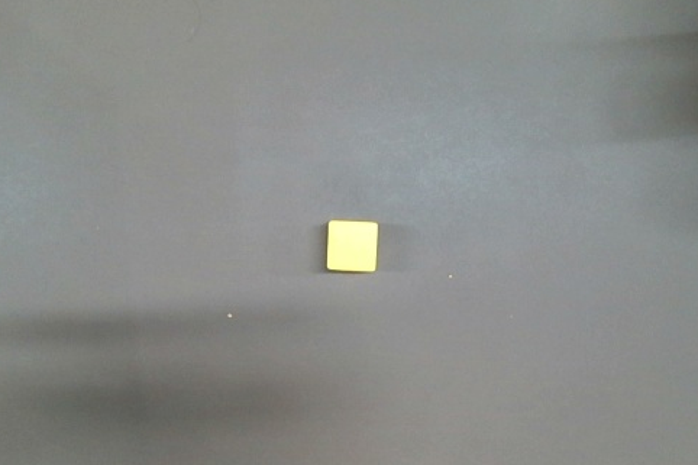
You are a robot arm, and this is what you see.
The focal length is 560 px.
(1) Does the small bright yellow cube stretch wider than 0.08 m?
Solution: No
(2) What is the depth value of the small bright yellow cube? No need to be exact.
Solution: Roughly 0.56 m
